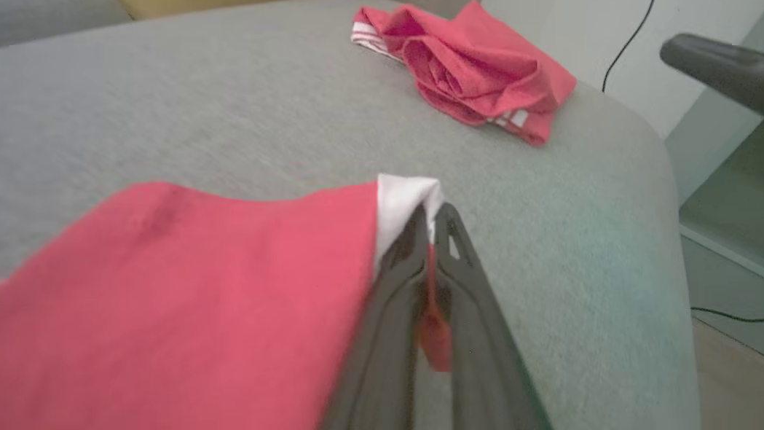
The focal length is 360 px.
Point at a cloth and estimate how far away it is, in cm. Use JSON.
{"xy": [489, 79], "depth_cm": 26.7}
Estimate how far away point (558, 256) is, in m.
0.201
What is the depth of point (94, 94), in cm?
18.3
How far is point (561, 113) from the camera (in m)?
0.355
